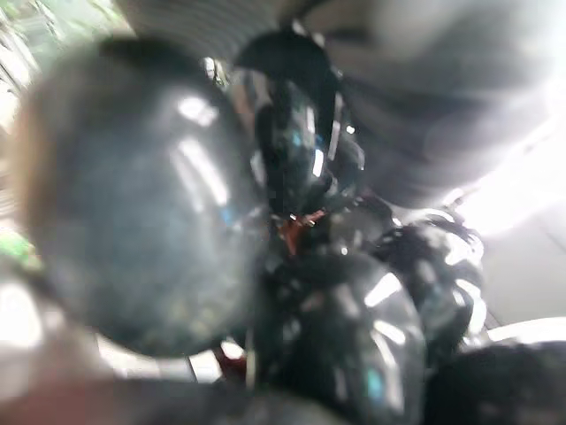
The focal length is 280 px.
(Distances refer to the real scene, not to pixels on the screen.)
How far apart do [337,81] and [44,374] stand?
0.090 m

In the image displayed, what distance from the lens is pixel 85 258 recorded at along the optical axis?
51 millimetres

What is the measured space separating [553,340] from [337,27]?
6.5 cm

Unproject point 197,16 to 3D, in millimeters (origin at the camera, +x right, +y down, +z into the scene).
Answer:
(-21, -49, 65)

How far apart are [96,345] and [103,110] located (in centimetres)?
5.4

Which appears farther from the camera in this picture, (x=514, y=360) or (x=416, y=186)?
(x=416, y=186)

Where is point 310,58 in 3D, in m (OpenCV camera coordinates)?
(0.005, -0.039, 0.064)

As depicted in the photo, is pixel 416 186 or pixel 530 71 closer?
pixel 530 71

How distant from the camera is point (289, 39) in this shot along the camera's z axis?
0.206ft

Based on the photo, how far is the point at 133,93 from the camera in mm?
48

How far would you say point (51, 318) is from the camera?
0.203 ft

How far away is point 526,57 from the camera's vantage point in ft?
0.136

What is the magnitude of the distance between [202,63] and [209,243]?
0.042 metres

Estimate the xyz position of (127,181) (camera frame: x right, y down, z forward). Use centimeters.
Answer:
(-2.7, -0.8, 4.8)

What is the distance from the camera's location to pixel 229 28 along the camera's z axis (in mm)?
64

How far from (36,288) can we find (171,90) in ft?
0.172

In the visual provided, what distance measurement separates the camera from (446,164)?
0.060 m

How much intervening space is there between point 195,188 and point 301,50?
4.1 cm

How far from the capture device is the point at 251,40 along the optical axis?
0.063 metres

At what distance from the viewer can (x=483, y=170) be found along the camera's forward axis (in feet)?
0.199
